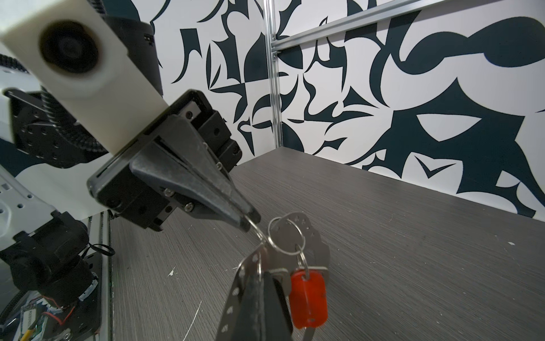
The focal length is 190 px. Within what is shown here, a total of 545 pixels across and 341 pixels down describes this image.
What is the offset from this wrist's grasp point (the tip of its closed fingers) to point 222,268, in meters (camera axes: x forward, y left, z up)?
(0.275, 0.078, -0.124)

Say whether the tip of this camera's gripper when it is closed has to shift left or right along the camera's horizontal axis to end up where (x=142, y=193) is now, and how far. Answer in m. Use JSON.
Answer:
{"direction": "left", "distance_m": 0.084}

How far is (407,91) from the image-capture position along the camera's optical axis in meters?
0.490

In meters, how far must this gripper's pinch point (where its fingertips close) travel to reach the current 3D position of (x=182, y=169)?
0.071

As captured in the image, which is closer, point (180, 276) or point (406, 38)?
point (180, 276)

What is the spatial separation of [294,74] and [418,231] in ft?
2.059

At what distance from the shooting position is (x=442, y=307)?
268 mm

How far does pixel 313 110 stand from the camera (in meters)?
0.735

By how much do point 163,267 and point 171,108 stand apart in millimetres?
367

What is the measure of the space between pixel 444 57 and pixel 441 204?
310 millimetres

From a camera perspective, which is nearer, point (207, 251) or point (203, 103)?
point (203, 103)

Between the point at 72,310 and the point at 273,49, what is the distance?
908 mm

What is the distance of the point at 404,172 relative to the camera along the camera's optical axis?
21.77 inches

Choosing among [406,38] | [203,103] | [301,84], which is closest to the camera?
[203,103]

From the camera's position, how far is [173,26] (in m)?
0.590

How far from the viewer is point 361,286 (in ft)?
1.002

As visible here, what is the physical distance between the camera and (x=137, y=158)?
0.375 ft

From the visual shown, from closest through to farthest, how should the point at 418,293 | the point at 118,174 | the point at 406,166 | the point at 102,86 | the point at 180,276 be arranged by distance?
the point at 102,86, the point at 118,174, the point at 418,293, the point at 180,276, the point at 406,166

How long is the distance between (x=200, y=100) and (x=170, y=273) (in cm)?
35.4

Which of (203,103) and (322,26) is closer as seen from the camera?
(203,103)

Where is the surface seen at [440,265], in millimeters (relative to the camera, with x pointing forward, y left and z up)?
(320, -299, -147)

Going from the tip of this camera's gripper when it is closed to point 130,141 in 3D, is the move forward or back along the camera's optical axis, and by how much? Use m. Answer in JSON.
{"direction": "forward", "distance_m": 0.033}

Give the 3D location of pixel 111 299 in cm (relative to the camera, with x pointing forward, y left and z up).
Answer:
(35.0, 27.8, -21.8)

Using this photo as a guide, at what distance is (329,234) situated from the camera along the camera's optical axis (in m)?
0.410

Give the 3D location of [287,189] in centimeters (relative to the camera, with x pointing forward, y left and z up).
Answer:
(59.7, -7.9, -5.0)

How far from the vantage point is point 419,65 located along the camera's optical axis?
0.456 m

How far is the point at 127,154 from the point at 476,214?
0.629m
